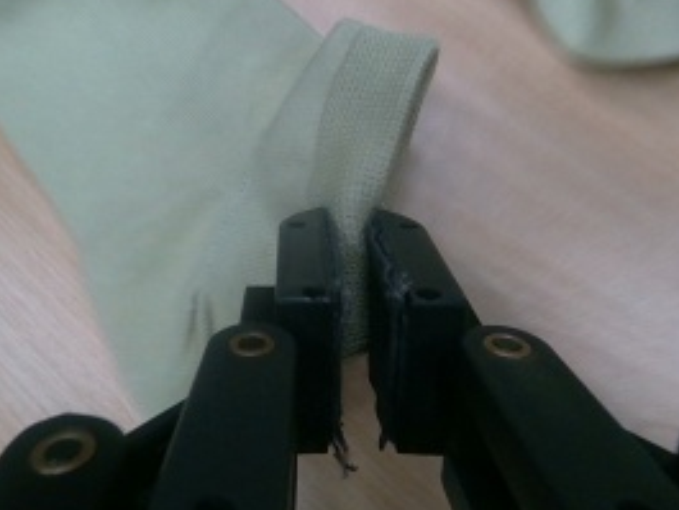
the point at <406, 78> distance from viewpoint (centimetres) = 10.5
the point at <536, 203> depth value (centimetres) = 13.2
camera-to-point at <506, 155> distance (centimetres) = 13.5
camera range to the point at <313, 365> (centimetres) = 7.9
